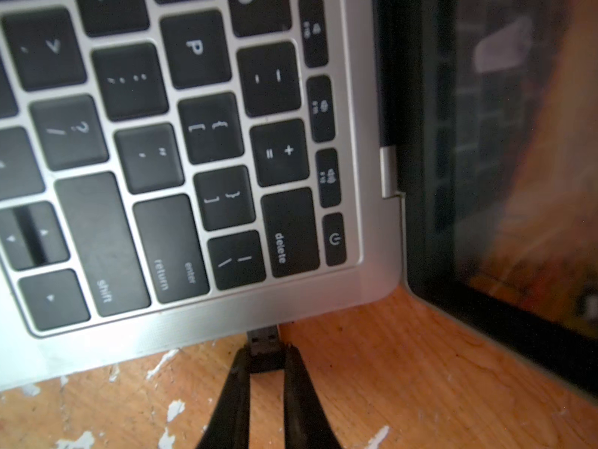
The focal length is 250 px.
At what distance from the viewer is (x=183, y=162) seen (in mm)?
69

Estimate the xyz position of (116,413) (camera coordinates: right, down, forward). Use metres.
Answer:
(-0.071, 0.068, 0.090)

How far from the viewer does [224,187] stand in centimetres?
7.4

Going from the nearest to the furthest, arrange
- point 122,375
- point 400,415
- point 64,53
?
1. point 64,53
2. point 122,375
3. point 400,415

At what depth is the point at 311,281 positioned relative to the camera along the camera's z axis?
8.8 centimetres

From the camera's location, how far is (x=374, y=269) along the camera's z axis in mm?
92

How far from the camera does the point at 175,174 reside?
7.0 centimetres

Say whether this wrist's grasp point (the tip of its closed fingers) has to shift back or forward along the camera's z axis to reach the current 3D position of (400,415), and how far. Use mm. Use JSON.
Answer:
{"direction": "forward", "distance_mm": 27}

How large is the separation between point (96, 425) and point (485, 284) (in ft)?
0.457

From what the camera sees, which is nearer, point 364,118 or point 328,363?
point 364,118

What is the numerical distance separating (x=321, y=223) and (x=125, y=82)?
0.068 meters

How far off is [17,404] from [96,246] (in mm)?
71

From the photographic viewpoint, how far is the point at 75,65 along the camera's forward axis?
0.058 meters

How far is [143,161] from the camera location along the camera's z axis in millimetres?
67

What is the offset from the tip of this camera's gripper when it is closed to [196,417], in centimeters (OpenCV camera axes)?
(-3.1, 2.4, 0.3)

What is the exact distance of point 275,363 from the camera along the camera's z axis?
0.084 meters

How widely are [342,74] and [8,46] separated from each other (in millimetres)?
88

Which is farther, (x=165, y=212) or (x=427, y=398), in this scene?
(x=427, y=398)

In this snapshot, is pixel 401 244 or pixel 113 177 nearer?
pixel 113 177

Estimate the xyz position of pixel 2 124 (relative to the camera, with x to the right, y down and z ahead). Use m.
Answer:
(-0.078, -0.025, 0.056)

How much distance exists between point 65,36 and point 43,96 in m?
0.015

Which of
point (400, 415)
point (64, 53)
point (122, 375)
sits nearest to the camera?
point (64, 53)

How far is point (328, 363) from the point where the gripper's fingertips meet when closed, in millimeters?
26

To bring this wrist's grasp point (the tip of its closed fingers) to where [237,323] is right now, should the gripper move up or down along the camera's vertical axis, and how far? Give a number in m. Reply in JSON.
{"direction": "up", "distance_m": 0.017}

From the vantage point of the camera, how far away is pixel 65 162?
2.43 inches

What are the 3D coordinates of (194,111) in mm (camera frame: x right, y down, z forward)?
(-30, -30, 67)

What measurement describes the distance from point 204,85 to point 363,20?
48mm
